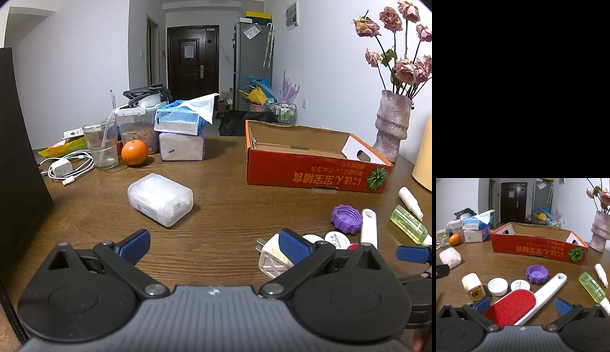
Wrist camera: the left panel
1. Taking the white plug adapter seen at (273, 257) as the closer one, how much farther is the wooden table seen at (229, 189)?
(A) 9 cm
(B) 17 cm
(B)
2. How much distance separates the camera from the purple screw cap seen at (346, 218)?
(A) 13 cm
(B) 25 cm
(B)
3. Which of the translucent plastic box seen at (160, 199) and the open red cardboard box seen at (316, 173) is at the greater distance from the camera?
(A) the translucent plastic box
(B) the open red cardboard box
(B)
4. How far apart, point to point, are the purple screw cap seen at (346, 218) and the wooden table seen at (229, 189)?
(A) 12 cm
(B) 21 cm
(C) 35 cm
(B)
